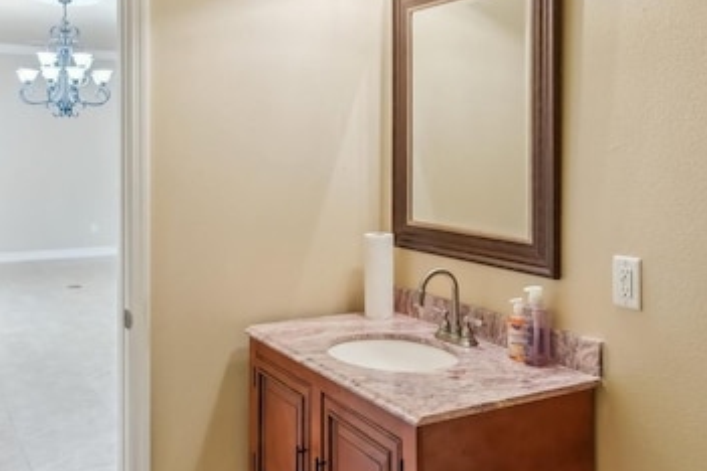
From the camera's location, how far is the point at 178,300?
223 centimetres

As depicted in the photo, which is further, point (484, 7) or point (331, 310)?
point (331, 310)

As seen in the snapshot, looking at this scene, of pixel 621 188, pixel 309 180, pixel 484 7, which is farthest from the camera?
pixel 309 180

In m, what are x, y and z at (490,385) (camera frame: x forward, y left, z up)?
(1.72, -0.32, -0.35)

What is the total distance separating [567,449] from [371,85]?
137cm

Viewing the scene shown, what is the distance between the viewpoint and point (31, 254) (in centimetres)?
895

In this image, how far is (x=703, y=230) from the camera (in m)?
1.53

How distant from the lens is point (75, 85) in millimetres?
6664

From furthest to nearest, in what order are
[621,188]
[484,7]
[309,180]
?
[309,180]
[484,7]
[621,188]

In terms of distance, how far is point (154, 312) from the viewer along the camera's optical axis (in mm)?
2196

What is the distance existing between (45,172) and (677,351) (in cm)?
860

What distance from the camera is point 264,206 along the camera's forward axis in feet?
7.75

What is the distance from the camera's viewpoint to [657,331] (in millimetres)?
1643

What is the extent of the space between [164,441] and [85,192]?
24.9 ft

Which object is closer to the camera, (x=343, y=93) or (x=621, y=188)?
(x=621, y=188)

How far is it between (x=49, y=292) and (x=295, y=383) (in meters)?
5.86

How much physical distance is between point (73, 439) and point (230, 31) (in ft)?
7.74

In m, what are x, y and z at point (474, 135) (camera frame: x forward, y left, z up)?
(2.13, -0.36, 0.30)

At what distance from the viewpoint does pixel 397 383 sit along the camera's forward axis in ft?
5.65

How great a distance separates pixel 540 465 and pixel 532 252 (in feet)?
1.76

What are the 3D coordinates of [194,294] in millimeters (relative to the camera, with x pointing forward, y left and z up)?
(2258, 508, -186)

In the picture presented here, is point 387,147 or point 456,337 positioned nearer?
point 456,337

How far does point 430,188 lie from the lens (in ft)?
7.64
